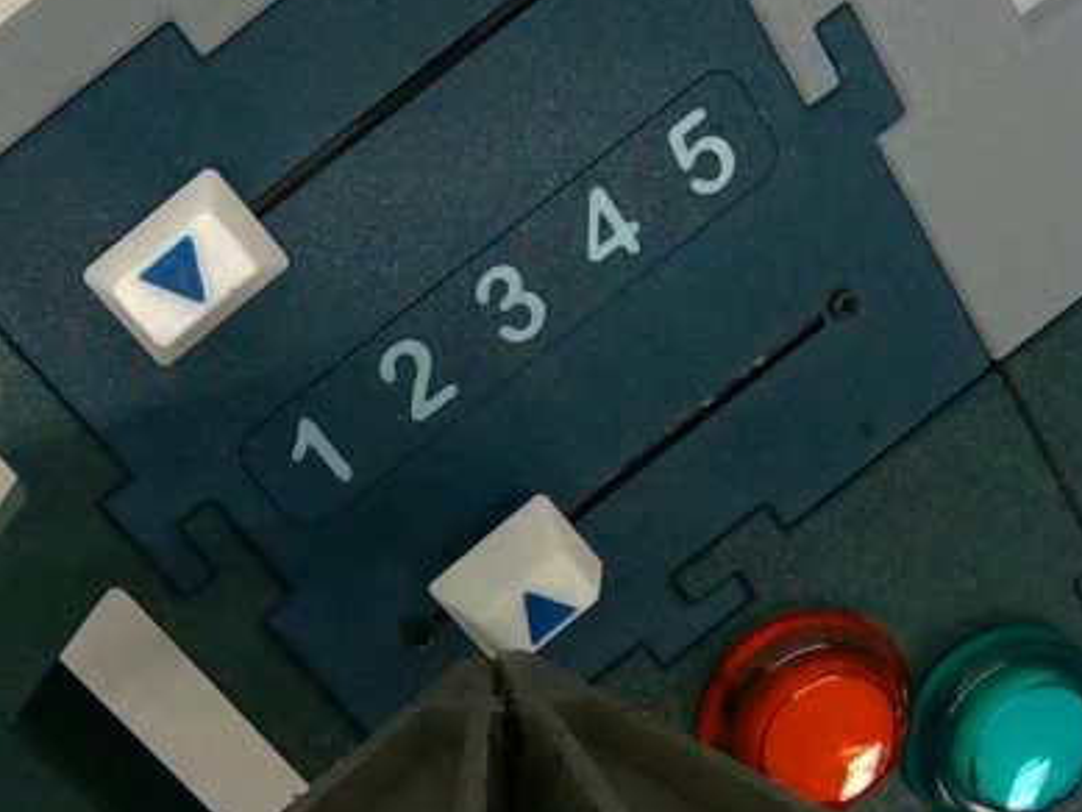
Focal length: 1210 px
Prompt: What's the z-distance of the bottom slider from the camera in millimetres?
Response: Approximately 149 mm.

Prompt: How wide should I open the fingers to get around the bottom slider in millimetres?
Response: Something like 19 mm.

